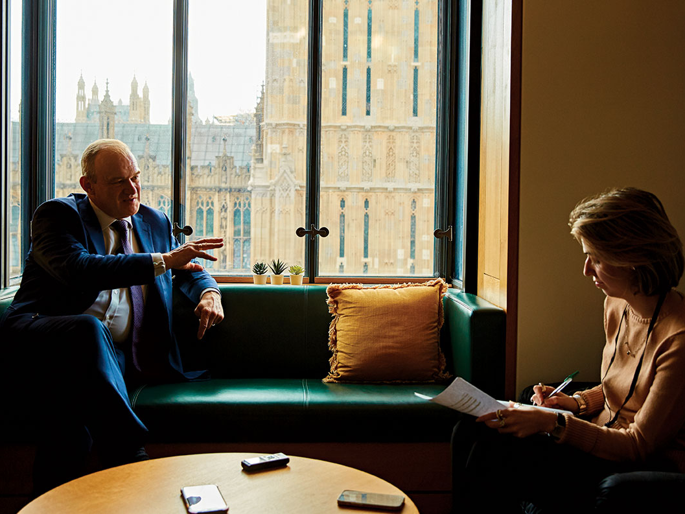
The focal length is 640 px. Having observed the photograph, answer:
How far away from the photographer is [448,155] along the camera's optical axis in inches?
133

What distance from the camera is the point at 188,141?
3345 mm

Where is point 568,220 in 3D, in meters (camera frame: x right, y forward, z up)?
(0.90, 2.58, 0.15)

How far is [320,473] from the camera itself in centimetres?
165

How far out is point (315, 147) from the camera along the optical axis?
11.0ft

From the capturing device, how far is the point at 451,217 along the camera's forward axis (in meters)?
3.39

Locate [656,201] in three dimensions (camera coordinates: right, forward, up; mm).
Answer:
(775, 1587, 136)

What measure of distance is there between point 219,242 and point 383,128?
50.8 inches

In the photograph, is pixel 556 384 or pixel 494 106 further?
pixel 494 106

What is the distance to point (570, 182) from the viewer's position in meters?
2.56

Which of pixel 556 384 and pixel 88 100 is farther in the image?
pixel 88 100

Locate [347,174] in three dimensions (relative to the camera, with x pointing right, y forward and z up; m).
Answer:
(0.02, 3.38, 0.43)

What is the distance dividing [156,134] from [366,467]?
1.99 metres

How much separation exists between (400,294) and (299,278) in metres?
0.61

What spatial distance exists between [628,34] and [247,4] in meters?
1.89

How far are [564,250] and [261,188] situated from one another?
1573 mm

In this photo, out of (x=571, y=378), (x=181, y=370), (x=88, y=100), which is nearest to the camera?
(x=571, y=378)

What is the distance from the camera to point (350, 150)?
3.37 meters

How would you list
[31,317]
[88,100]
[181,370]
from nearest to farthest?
[31,317] < [181,370] < [88,100]

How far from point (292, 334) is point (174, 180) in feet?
3.43

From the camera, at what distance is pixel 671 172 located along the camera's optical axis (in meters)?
2.56

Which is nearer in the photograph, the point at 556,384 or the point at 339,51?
the point at 556,384

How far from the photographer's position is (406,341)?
9.09 feet
